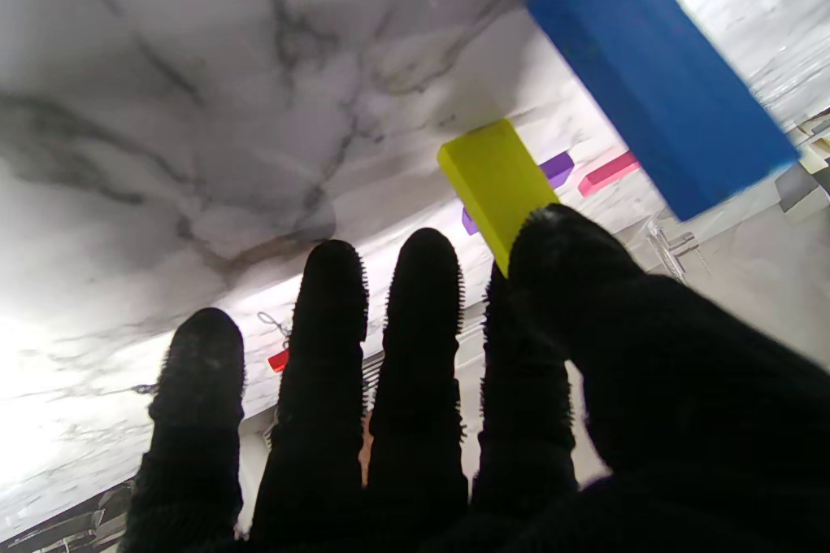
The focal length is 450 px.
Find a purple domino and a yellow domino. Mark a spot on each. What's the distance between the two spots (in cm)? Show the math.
Purple domino: at (561, 167), depth: about 16.5 cm
Yellow domino: at (499, 181), depth: about 11.2 cm
Gap across the image: about 3.8 cm
Depth gap = 16.5 - 11.2 = 5.3 cm
Total distance = sqrt(gap across the image^2 + depth gap^2) = sqrt(3.8^2 + 5.3^2) = 6.5 cm
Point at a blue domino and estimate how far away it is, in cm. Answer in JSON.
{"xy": [705, 139], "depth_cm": 6.4}
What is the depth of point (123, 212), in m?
0.07
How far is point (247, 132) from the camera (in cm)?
6.9
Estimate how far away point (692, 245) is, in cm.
80.4
